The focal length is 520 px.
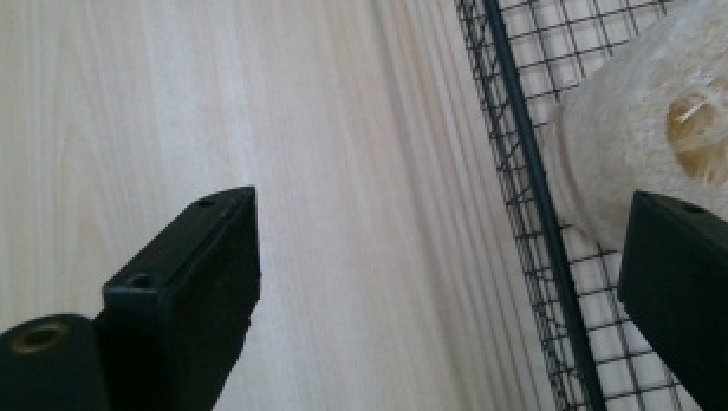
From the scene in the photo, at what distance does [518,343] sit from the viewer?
0.196 m

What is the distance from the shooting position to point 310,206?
0.212 metres

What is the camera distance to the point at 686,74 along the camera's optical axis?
115mm

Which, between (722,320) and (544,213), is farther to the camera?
(544,213)

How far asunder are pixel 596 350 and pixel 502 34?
0.129m

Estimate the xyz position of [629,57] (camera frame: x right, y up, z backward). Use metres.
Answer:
(0.069, 0.038, -0.127)

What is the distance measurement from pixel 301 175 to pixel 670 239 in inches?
6.03

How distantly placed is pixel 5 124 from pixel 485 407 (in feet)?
0.781

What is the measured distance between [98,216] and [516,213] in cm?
17.5

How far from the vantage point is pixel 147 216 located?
8.70 inches

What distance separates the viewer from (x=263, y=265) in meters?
0.212

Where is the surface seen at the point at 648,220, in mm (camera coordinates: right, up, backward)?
(50, -3, -87)

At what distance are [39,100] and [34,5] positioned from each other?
0.046 meters

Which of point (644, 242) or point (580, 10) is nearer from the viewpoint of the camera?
point (644, 242)

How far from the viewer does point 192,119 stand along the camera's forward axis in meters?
0.223

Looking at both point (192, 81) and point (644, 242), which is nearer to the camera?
point (644, 242)

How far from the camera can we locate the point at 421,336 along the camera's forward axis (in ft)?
0.659

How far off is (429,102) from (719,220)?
0.460 feet

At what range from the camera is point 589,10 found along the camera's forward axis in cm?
20.4

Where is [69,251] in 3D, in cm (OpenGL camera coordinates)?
(-12.4, -1.9, -22.4)

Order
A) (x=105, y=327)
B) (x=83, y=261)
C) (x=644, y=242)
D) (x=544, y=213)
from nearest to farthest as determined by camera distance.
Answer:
(x=105, y=327) → (x=644, y=242) → (x=544, y=213) → (x=83, y=261)

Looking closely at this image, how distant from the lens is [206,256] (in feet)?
0.251

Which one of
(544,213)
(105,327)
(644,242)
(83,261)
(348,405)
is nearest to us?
(105,327)
